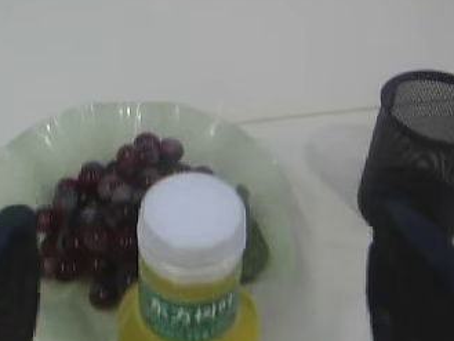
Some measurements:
* **the plate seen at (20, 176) sideways correction:** 0.125 m to the left
* **fingertip-nearest of the grape seen at (170, 148), the bottle:** the bottle
* **end effector approach offset of the plate:** 0.321 m
